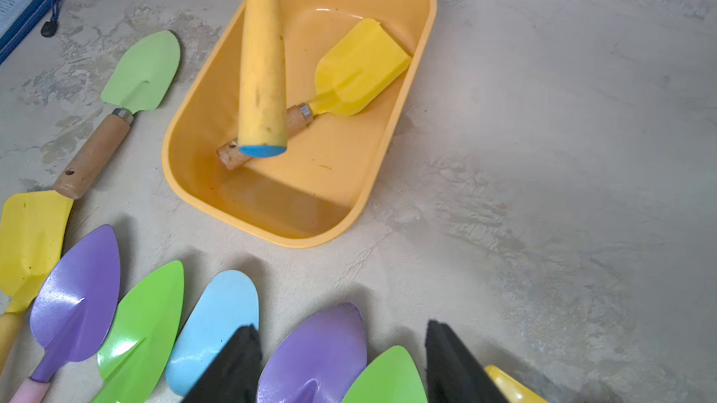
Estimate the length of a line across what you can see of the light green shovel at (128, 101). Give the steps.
Actual span ≈ 19.7 cm
Edges: (73, 199), (168, 31)
Span in the image = √((168 - 73)² + (199 - 31)²) = 193 px
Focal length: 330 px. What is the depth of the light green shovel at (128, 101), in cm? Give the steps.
Distance from the camera = focal length · actual span / span in the image = 330 · 19.7 / 193 = 33.7 cm
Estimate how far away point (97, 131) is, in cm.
32.1
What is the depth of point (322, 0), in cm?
35.9
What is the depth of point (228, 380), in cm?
7.3
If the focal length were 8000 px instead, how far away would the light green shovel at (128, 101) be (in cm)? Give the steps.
Distance from the camera = focal length · actual span / span in the image = 8000 · 19.7 / 193 = 816.6 cm
